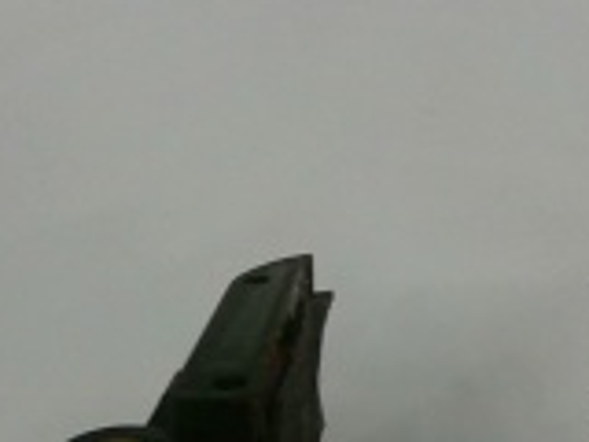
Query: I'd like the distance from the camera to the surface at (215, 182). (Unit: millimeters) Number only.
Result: 204
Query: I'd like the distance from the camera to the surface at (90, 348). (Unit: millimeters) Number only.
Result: 176
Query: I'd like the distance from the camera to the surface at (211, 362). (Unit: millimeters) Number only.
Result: 81
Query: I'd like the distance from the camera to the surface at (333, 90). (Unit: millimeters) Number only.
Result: 223
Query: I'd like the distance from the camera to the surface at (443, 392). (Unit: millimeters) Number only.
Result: 162
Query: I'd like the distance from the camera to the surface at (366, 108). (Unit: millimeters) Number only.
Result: 218
